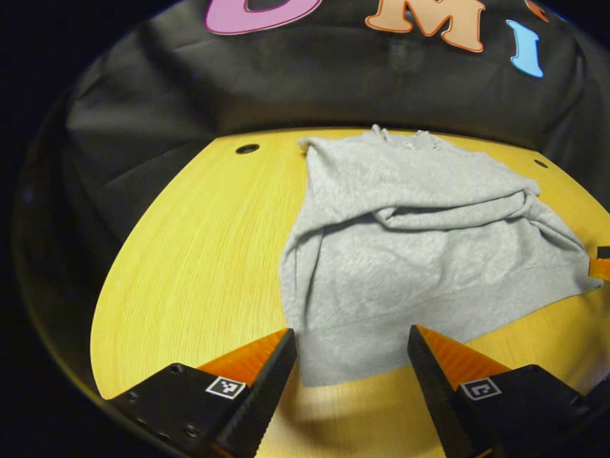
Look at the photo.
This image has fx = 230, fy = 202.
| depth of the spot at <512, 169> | 360mm |
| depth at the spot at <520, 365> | 97mm |
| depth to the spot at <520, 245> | 187mm |
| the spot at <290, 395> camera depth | 127mm |
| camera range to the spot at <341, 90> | 458mm |
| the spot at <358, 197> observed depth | 253mm |
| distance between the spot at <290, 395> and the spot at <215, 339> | 86mm |
